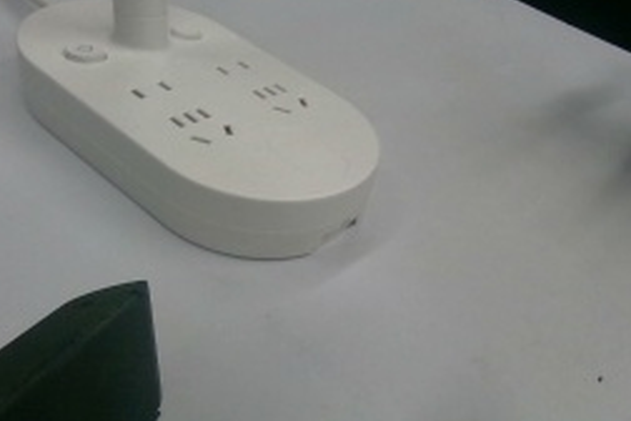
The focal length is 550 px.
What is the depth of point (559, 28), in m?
0.52
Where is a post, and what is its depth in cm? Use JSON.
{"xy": [141, 1], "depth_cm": 22.6}
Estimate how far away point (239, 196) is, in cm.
18.7
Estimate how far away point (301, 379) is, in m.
0.18
